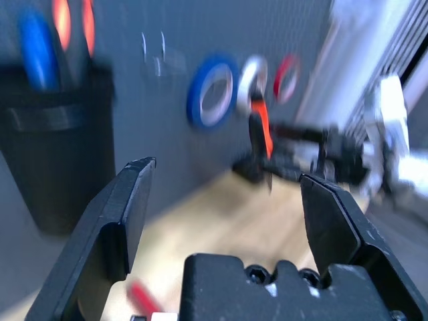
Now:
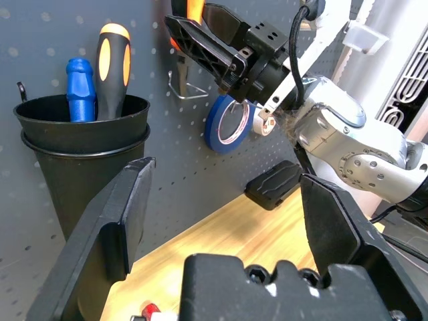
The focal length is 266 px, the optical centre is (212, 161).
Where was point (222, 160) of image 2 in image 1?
[205, 136]
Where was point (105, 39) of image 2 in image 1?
out of view
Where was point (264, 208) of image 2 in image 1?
[251, 187]
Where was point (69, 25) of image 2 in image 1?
out of view
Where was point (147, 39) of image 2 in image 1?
[116, 2]
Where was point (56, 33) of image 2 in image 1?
out of view
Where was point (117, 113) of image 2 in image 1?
[81, 81]
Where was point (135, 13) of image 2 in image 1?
out of view
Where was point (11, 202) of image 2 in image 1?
out of view
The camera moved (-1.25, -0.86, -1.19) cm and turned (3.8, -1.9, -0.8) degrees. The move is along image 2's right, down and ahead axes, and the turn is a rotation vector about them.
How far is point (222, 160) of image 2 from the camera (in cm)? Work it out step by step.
Match in image 1: (205, 136)
Lens distortion: small
With the camera's turn undone = (205, 136) rotated by (-3.8, 1.9, 0.8) degrees = (214, 154)
Shift in x = 214 − 222 = -8 px, too small to triangulate
Depth ≈ 46.1 cm
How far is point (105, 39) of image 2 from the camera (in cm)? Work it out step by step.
Match in image 1: out of view, so can't triangulate
Depth ≈ 20.4 cm
